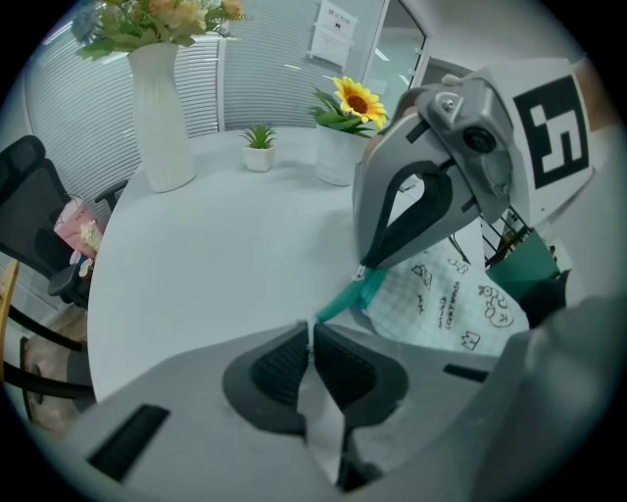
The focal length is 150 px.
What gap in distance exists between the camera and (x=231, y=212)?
0.176 meters

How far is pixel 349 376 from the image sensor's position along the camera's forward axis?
0.060 m

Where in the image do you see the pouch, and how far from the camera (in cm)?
(446, 300), 10.8 cm

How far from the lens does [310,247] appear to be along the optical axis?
16.0cm

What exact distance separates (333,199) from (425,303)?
0.193 metres

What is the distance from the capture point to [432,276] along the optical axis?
0.409 ft

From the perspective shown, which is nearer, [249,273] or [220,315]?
[220,315]

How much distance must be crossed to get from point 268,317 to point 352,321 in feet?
0.223

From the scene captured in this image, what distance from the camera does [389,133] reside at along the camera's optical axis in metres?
0.065

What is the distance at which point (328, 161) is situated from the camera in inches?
9.09

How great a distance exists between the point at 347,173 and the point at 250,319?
0.864ft

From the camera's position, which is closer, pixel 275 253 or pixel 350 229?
pixel 275 253

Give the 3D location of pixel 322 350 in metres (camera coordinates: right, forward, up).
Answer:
(0.008, 0.089, -0.067)

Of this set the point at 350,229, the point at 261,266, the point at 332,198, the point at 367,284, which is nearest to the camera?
the point at 367,284

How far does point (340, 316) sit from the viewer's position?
11.6 centimetres

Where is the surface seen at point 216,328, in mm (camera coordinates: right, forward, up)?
(-72, 93, -59)

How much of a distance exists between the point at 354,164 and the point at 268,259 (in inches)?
8.48

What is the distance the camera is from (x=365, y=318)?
0.382 ft
